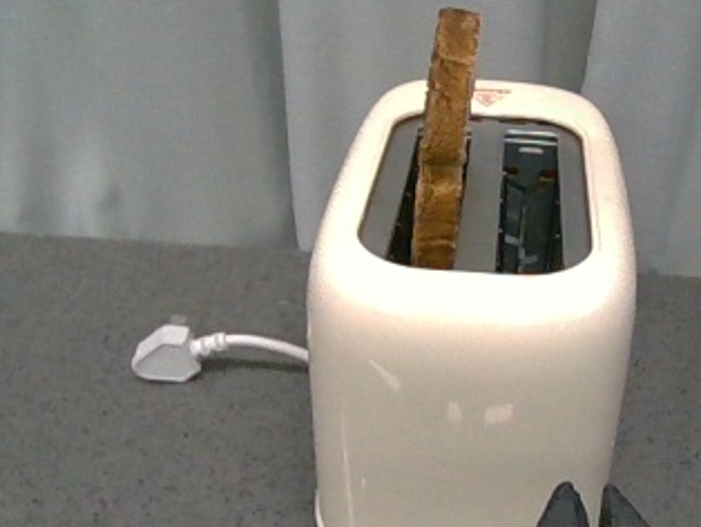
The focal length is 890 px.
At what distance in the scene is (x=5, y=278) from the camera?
0.639 m

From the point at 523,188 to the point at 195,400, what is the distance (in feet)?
0.735

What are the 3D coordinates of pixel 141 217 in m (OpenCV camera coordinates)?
(-0.147, -0.031, 0.676)

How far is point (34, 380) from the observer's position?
1.772 ft

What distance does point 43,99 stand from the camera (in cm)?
64.9

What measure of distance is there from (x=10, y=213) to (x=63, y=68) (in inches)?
5.05

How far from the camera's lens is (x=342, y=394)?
33.9 centimetres

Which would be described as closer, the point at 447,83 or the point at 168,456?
the point at 447,83

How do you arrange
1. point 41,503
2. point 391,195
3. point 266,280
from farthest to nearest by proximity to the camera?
point 266,280 → point 41,503 → point 391,195

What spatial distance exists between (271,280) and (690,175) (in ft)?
0.961

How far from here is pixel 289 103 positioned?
60.6cm

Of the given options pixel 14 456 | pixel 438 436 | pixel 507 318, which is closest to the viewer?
pixel 507 318

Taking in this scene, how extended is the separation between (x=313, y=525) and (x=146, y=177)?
31.9 centimetres

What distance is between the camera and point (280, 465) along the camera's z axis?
0.465 meters

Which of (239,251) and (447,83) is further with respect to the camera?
(239,251)

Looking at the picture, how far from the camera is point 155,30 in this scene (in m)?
0.596

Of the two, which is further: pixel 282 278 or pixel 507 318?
pixel 282 278

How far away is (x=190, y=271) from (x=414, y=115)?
0.256 m

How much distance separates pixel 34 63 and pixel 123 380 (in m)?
0.233

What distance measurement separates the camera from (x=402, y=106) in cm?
44.3

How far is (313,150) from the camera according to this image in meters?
0.619

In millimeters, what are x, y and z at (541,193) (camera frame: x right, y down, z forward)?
(91, -34, 421)

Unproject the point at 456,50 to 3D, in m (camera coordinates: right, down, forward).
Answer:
(0.038, -0.075, 0.322)
